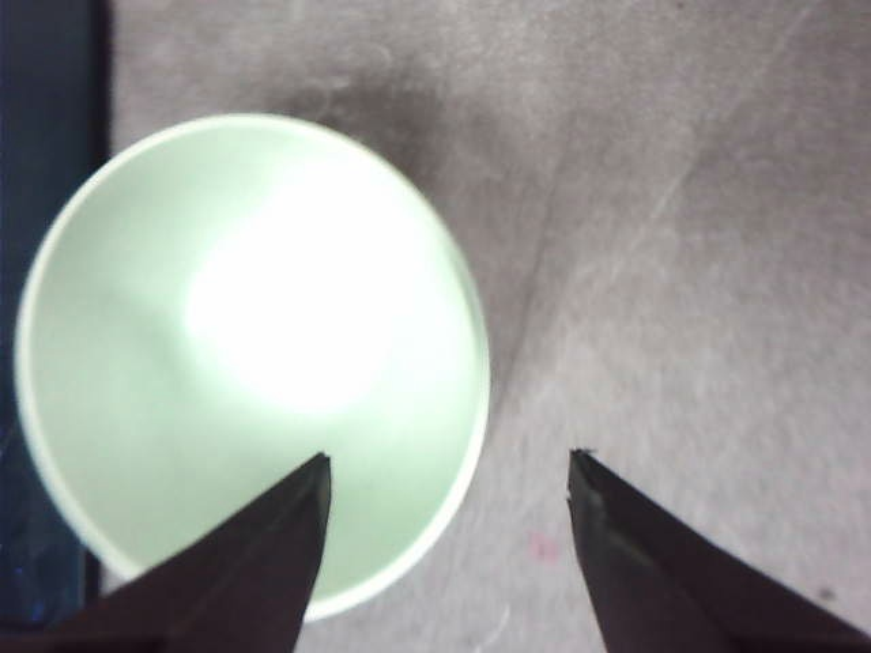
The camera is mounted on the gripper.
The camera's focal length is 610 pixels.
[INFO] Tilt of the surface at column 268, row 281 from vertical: 88°
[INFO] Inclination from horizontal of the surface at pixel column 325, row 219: 54°
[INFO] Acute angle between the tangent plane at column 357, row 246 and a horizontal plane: 34°
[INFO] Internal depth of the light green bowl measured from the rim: 53 mm
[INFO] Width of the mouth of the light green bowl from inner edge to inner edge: 130 mm
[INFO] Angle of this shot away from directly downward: 11°
